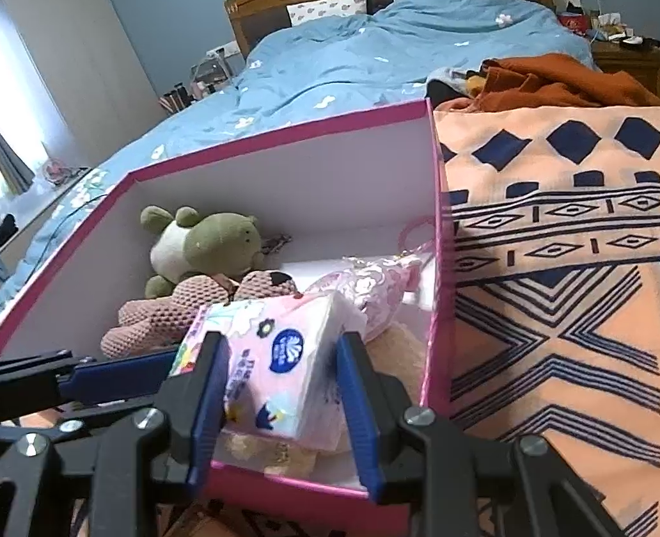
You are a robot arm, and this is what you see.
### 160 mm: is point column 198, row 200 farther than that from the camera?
yep

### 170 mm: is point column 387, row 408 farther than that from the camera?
nope

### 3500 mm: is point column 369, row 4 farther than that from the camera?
nope

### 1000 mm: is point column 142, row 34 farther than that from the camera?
yep

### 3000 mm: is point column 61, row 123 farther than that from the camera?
nope

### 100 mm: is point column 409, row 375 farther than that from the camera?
yep

